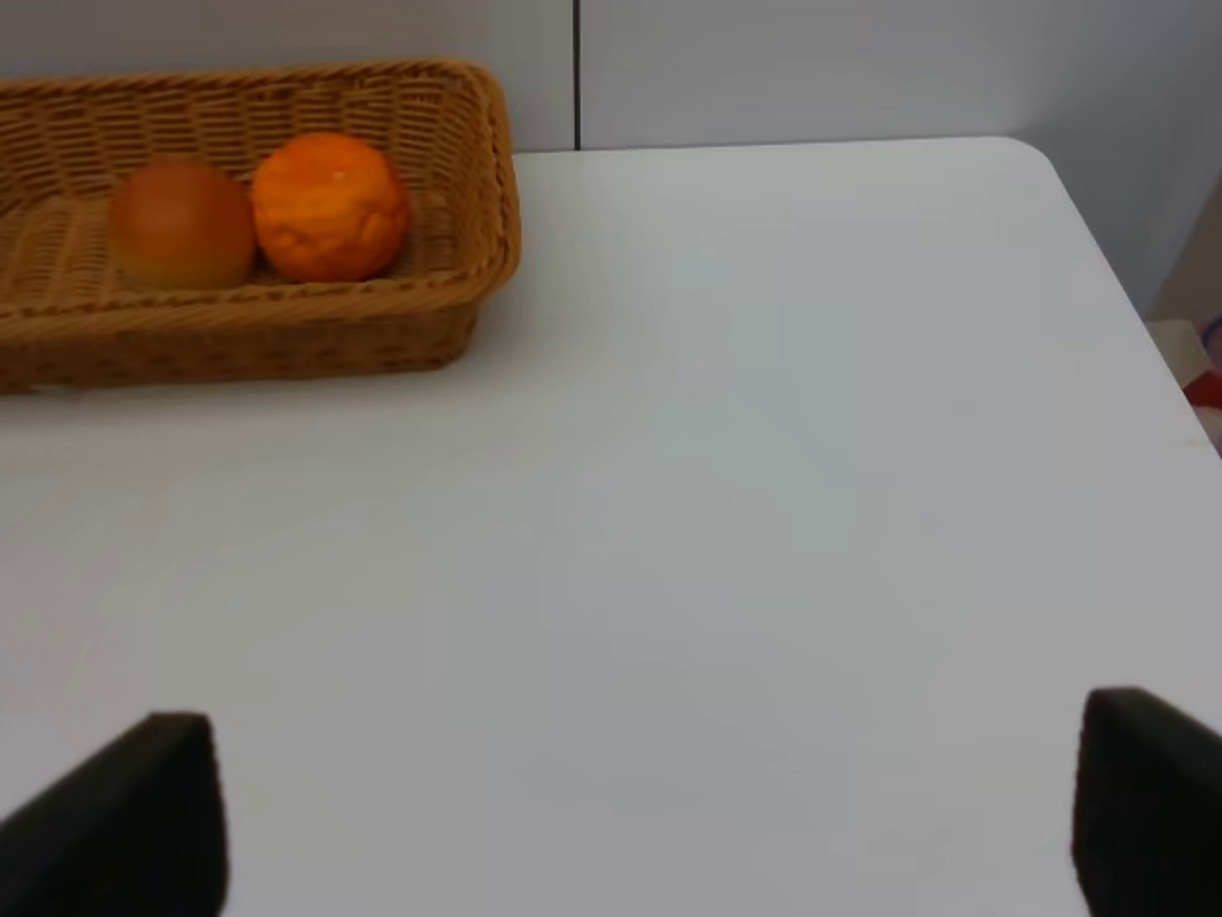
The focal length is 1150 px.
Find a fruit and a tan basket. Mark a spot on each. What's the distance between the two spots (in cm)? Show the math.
Fruit: at (333, 211), depth ≈ 51.4 cm
Tan basket: at (79, 329), depth ≈ 46.2 cm
Gap across the image ≈ 10.6 cm
Depth gap = 51.4 − 46.2 = 5.2 cm
Straight-line distance = √(gap across the image² + depth gap²) = √(10.6² + 5.2²) = 11.8 cm
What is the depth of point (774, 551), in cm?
46.2
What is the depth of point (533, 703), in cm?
41.6
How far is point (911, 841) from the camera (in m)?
0.382
